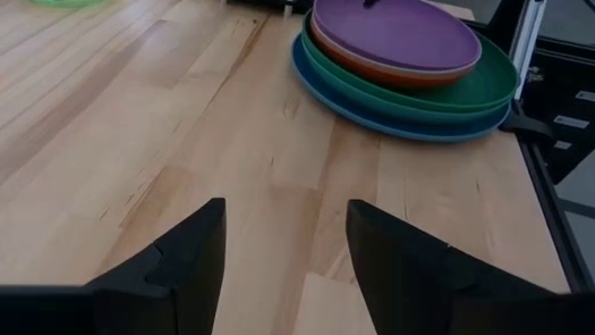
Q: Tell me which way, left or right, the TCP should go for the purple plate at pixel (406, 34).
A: right
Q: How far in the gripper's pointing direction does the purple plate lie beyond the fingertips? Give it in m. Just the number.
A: 0.352
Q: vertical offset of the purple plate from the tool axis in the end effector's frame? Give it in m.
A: up by 0.043
